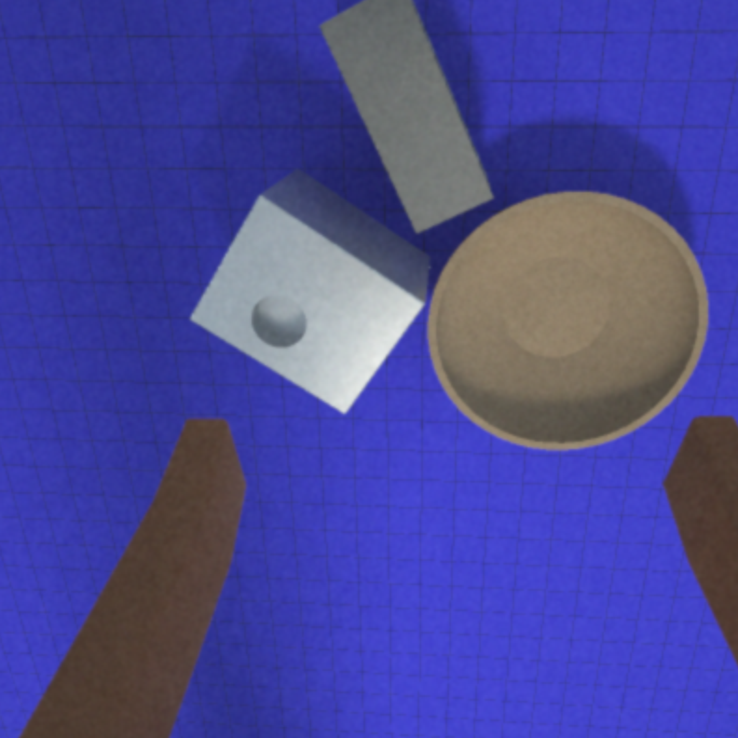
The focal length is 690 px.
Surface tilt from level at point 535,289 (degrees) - 0 deg
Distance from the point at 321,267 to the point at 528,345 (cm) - 10.5 cm
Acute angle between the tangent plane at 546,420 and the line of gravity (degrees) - 39 deg
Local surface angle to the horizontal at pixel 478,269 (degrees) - 39 deg
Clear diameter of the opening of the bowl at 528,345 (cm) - 9.6 cm
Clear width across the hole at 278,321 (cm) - 1.9 cm
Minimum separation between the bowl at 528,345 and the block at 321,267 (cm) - 0.4 cm
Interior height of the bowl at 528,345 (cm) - 2.6 cm
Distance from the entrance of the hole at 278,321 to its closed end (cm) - 0.9 cm
